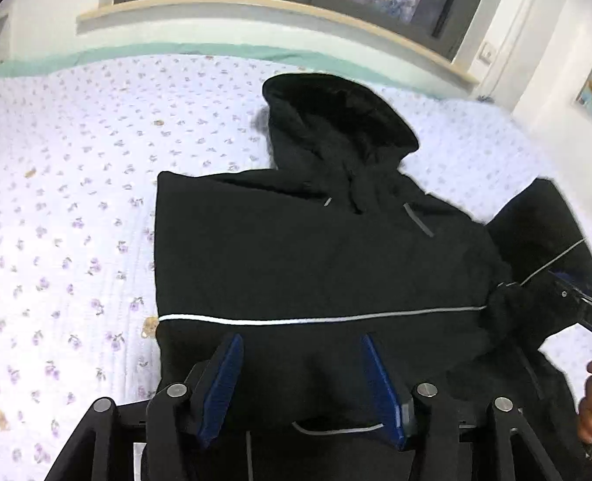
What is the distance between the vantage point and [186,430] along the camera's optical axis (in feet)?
0.188

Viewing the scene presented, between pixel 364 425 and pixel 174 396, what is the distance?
147 millimetres

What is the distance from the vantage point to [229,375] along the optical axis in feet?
0.300

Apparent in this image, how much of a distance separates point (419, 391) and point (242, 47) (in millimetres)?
857

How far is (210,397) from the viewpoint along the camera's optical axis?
0.071m

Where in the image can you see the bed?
(58, 230)

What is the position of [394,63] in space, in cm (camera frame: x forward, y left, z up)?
(70.2, -31.1, 59.2)

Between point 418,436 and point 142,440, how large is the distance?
3.33 inches

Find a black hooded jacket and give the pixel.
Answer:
[319, 248]

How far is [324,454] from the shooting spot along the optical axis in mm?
137

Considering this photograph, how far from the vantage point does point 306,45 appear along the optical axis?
2.135 ft

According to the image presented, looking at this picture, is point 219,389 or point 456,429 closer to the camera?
point 456,429

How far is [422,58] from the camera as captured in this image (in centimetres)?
68.1

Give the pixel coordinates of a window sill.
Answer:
[268,1]

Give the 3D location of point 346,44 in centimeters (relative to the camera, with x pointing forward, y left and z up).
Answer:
(65.4, -14.5, 60.6)

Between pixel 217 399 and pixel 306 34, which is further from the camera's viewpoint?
pixel 306 34

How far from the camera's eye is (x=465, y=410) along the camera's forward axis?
0.060 meters

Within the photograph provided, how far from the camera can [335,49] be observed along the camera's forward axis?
665 millimetres

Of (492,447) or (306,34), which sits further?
(306,34)
